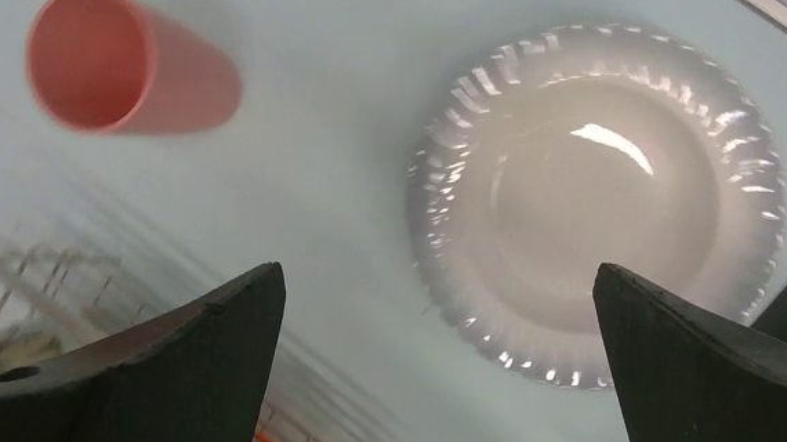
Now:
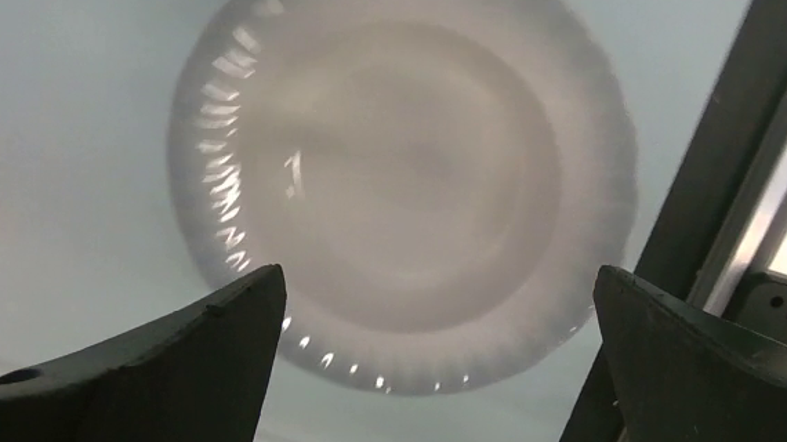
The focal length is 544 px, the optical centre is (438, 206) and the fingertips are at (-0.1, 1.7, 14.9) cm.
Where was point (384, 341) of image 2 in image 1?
[519, 326]
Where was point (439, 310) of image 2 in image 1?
[572, 315]
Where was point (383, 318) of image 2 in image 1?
[525, 306]
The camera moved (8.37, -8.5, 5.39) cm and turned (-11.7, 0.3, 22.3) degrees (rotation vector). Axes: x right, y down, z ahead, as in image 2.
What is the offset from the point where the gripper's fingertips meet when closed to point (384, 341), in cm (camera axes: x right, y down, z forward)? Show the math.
Same point in image 1: (519, 326)
Lens distortion: small
Without the rotation = (519, 326) rotated by (11.7, -0.3, -22.3) degrees = (532, 178)
Parallax in y = 178 - 341 = -163 px
Pixels from centre = 178 - 206 = -28 px
Depth = (focal length * move down - pixels from centre * move ahead) / parallax = (544 * (-8.5) - (-28) * 5.39) / (-163) = (-4624 - (-150.92)) / (-163) = -4473.08 / (-163) = 27.4 cm
Right of the camera = (x - centre x) * depth / focal length = (384 - 438) * 27.4 / 544 = -2.7 cm
Down from the camera = (y - centre y) * depth / focal length = (341 - 206) * 27.4 / 544 = 6.8 cm
Offset = (right, down, depth) - fingertips = (-2.7, 6.8, 27.4) - (-0.1, 1.7, 14.9) = (-2.6, 5.1, 12.5) cm
Would the fingertips close on that exact spot? no
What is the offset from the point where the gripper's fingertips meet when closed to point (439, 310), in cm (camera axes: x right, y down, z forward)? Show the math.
Same point in image 1: (572, 315)
Lens distortion: small
Without the rotation = (572, 315) rotated by (11.7, -0.3, -22.3) degrees = (577, 148)
Parallax in y = 148 - 310 = -162 px
Pixels from centre = 148 - 206 = -58 px
Depth = (focal length * move down - pixels from centre * move ahead) / parallax = (544 * (-8.5) - (-58) * 5.39) / (-162) = (-4624 - (-312.62)) / (-162) = -4311.38 / (-162) = 26.6 cm
Right of the camera = (x - centre x) * depth / focal length = (439 - 438) * 26.6 / 544 = 0.0 cm
Down from the camera = (y - centre y) * depth / focal length = (310 - 206) * 26.6 / 544 = 5.1 cm
Offset = (right, down, depth) - fingertips = (0.0, 5.1, 26.6) - (-0.1, 1.7, 14.9) = (0.1, 3.4, 11.7) cm
Would the fingertips close on that exact spot? no
